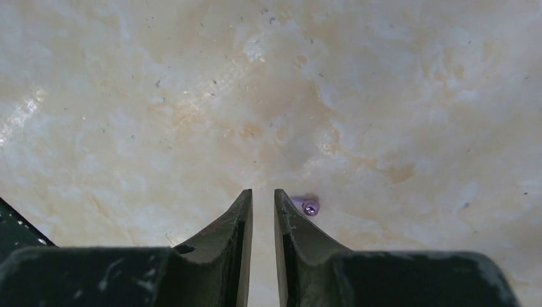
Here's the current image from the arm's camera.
(1) What direction, left or right, puts the gripper in line with the shiny purple earbud?
Solution: Right
(2) how far forward must the claw go to be level with the shiny purple earbud
Solution: 0.027m
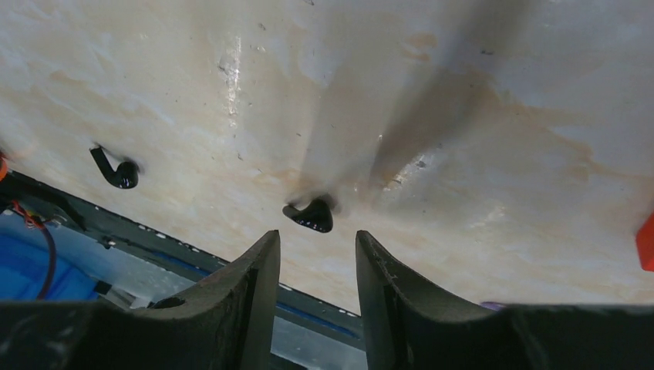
(3) how far forward must the claw go to be level with the small black earbud located at column 311, row 217
Solution: 0.012m
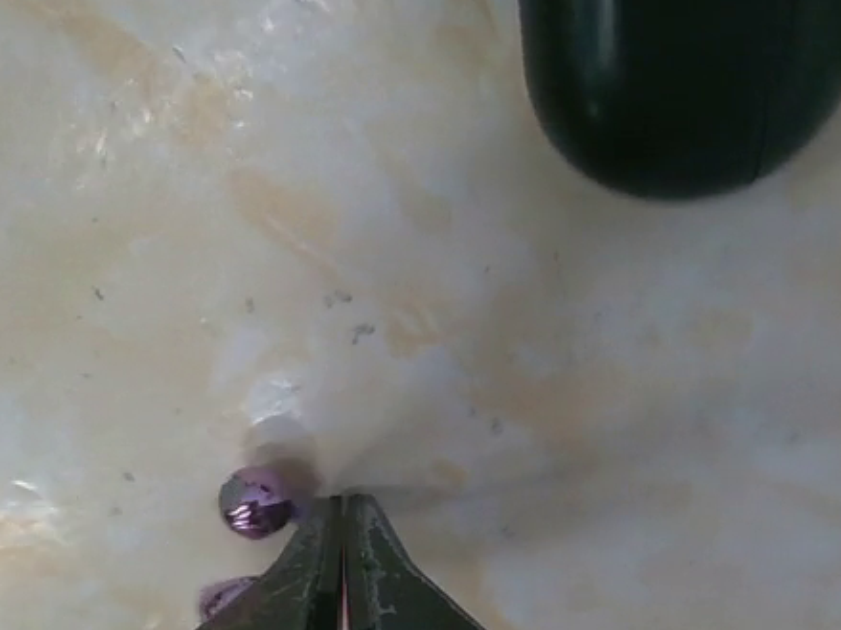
(4) how far forward must the claw go to be level with the black oval pod
Solution: 0.010m
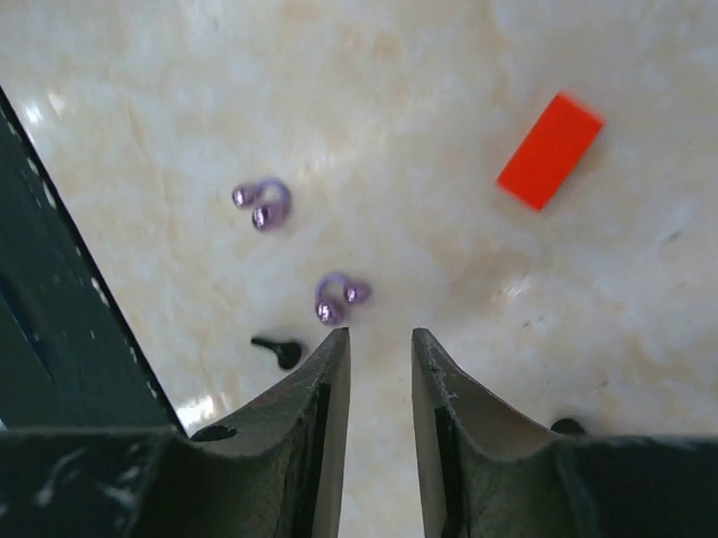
(5) how far forward must the claw go to be level with the purple ear clip located at column 269, row 213
Solution: 0.107m
